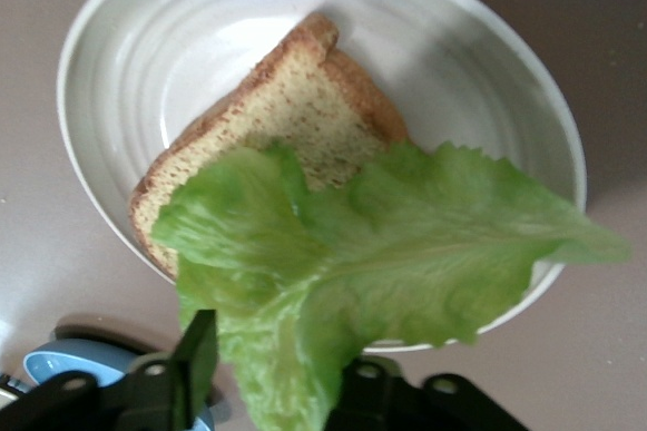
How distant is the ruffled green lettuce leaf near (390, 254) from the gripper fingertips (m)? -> Right now, the ruffled green lettuce leaf near (390, 254) is 0.063m from the gripper tips.
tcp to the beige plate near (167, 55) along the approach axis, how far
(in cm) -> Only counting the approach direction, the beige plate near (167, 55) is forward of the fingertip plane by 1.0cm.
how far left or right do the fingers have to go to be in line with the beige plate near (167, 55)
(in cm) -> I need to move sideways to line up with the beige plate near (167, 55), and the move is 4.0cm to the left.
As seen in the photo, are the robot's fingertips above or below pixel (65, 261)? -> The robot's fingertips appear below pixel (65, 261) in the photo.
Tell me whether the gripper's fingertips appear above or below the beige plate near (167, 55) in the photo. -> The gripper's fingertips appear below the beige plate near (167, 55) in the photo.
